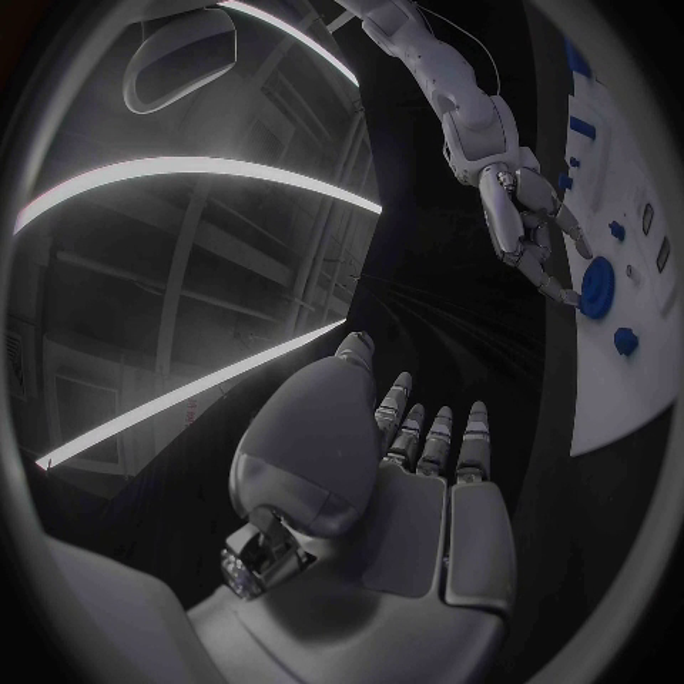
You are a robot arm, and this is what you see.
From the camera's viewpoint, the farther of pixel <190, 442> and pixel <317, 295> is pixel <317, 295>.
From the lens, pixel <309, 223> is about 275 cm away.
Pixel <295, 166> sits 212 cm from the camera.
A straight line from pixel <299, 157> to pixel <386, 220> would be 156 cm long.
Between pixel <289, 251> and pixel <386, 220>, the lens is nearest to pixel <386, 220>.
